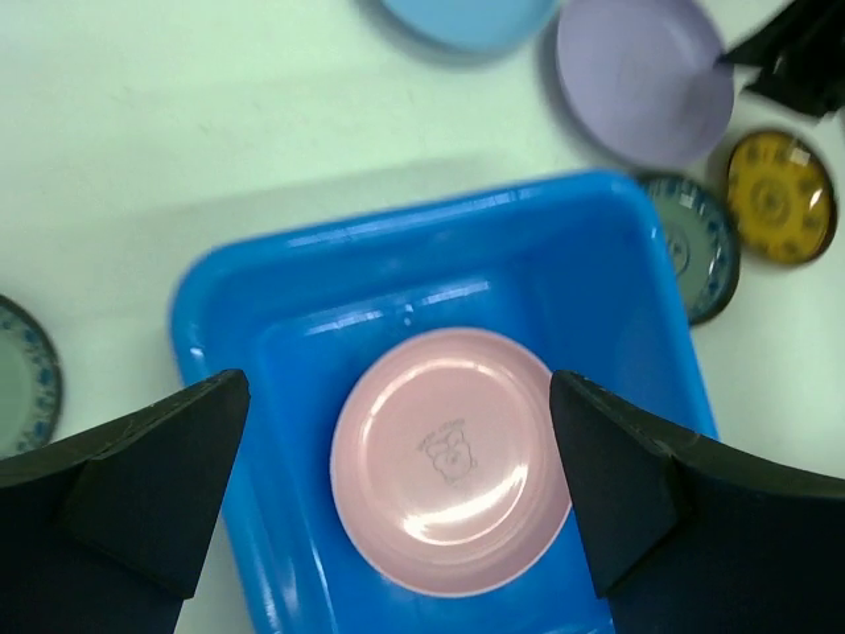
Operator: How far past the fingertips, in the pointing direction, is the light blue plate at (468,25)? Tell me briefly.
Robot: Close to 41.1 cm.
Operator: Straight-line distance, gripper fingertips to the pink plate at (450,489)? Tell me briefly.
Robot: 28.2 cm.
Operator: The light blue plate at (468,25): left or right of the hand? Tell me briefly.
Robot: Right, no doubt.
